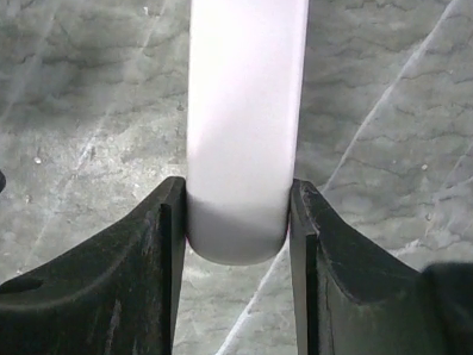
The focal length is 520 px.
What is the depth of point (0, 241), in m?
0.185
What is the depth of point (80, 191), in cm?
17.8
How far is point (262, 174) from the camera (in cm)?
13.2
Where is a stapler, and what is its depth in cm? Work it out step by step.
Position in the image: (250, 48)
Opposite edges: (190, 52), (303, 57)
Size in pixels = sqrt((303 - 190)^2 + (57 - 52)^2) = 113 px
Physical size: about 2.7 cm
Depth = focal length * physical size / size in pixels = 520 * 2.7 / 113 = 12.4 cm
